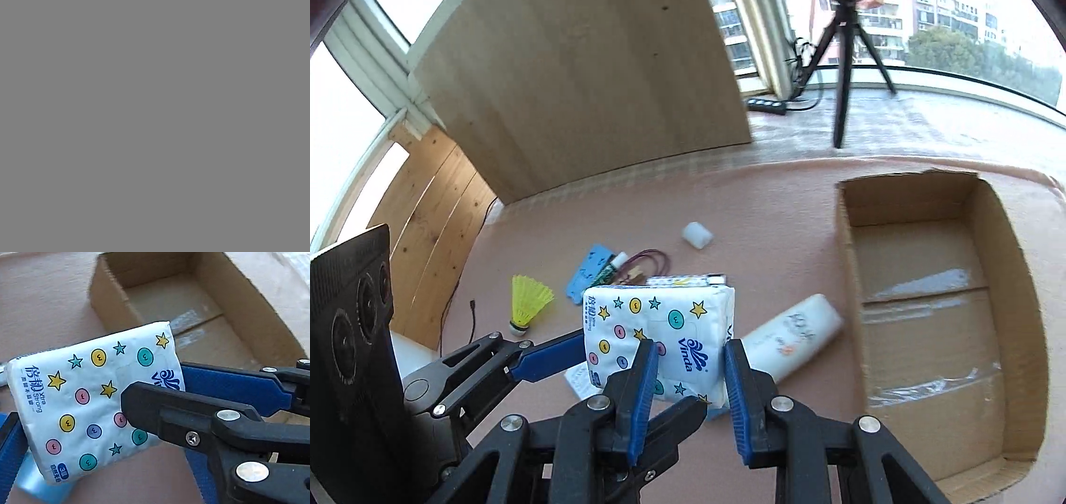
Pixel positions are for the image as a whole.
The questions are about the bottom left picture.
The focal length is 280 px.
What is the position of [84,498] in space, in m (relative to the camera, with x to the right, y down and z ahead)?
(-0.055, 0.103, 0.217)

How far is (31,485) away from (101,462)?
11.0 centimetres

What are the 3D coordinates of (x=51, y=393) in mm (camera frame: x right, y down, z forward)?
(-36, 6, 94)

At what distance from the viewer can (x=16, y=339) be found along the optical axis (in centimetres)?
25.2

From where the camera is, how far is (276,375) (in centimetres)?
11.0

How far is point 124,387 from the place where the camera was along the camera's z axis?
108 mm

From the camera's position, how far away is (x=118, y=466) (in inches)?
9.42

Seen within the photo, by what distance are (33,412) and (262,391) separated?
8.3 centimetres

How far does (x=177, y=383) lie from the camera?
4.68 inches

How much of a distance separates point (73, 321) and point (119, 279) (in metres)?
0.07

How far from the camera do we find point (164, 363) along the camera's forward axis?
0.380ft

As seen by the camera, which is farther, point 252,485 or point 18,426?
point 18,426

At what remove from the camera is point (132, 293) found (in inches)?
12.75

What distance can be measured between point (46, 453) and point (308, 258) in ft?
2.50

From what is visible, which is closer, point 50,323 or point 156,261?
point 50,323

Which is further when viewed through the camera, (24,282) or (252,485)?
(24,282)

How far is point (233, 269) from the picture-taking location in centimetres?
32.8
